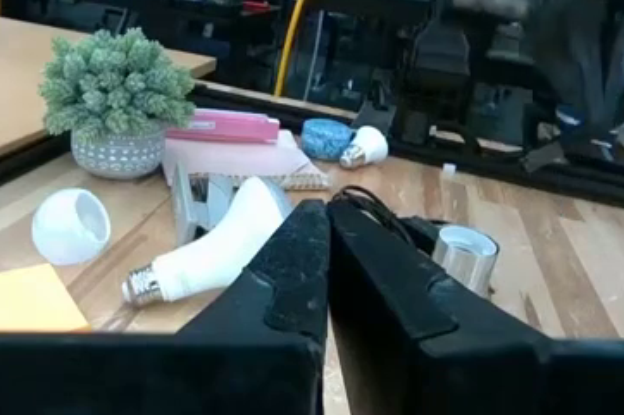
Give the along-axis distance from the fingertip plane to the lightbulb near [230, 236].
approximately 252 millimetres
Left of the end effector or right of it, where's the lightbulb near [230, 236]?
left
